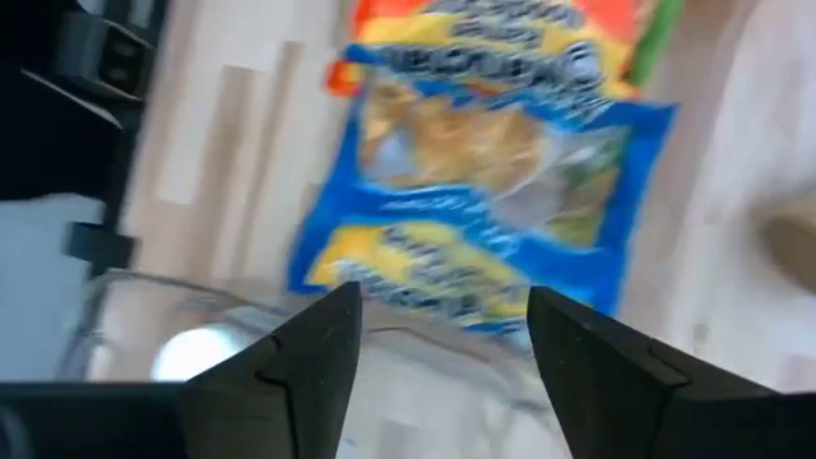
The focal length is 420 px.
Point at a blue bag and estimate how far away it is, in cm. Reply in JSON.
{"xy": [485, 166], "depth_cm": 15.6}
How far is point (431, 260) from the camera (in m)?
0.167
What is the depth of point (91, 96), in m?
0.290
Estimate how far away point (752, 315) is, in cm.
26.0
